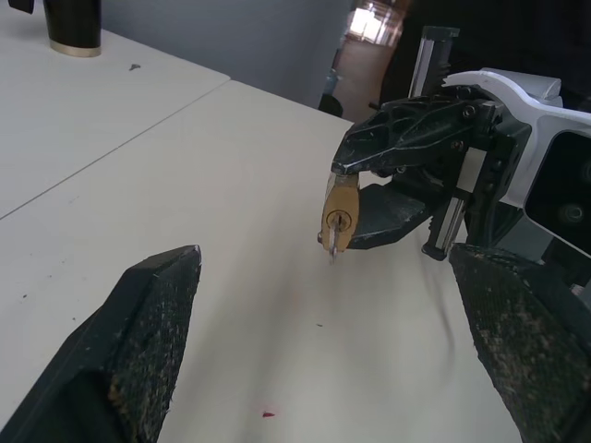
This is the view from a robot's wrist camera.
Q1. Depth to the padlock seen at [341, 212], please. Answer in mm. Roughly is fine. Spell it out.
A1. One hundred twenty-three millimetres

Q2. Not the pixel distance, the real one: how far is the surface at [75, 57] from the padlock seen at [341, 212] (mm)? Roughly is fine. Spell it out.
A2. Five hundred forty-six millimetres

Q3. Which has the larger distance to the camera, the surface at [436, 275] or the surface at [555, 173]?
A3. The surface at [436, 275]

